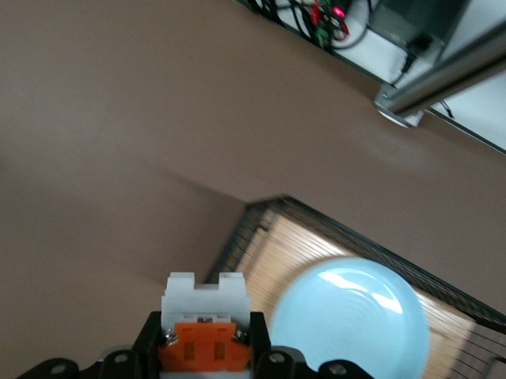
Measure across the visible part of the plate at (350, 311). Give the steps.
Physical span ≈ 17.9 cm
Edge pixels: (283, 295), (428, 343)
Span in the image = √((428 − 283)² + (343 − 295)²) = 153 px
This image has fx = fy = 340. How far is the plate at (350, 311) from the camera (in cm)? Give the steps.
Depth = focal length × physical span / span in the image = 340 × 17.9 / 153 = 39.8 cm
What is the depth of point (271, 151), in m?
0.555
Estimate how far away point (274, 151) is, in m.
0.556
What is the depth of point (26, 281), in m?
0.536
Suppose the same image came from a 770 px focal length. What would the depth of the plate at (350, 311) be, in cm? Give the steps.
Depth = focal length × physical span / span in the image = 770 × 17.9 / 153 = 90.1 cm
